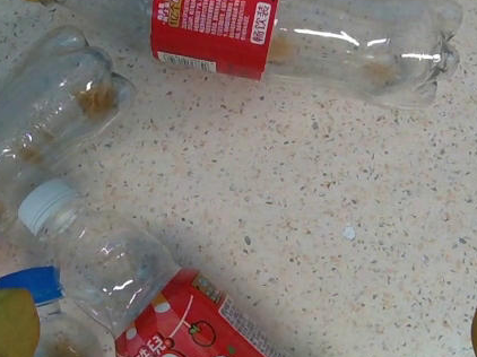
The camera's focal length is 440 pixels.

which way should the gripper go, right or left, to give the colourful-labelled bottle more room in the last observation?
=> right
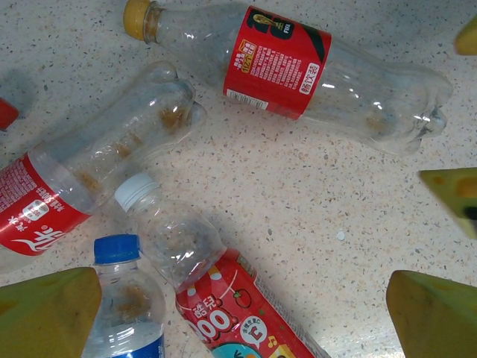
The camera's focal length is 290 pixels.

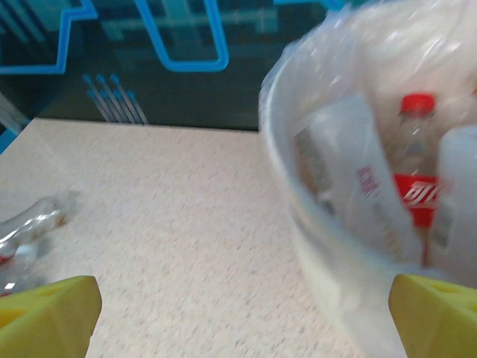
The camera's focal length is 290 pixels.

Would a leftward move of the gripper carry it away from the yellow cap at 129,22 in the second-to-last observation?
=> no
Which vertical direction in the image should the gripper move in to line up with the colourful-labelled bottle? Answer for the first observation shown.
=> up
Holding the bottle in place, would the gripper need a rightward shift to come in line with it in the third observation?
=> yes
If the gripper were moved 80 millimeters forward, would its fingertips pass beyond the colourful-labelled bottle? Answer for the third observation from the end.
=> no
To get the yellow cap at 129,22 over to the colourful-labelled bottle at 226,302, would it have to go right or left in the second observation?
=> right
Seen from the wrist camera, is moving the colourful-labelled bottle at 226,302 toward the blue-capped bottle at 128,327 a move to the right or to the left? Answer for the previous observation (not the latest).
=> left
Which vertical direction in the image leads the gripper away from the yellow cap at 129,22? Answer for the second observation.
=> down
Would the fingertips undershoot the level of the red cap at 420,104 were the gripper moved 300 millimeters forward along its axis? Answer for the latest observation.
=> no
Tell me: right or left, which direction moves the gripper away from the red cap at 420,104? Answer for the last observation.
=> left
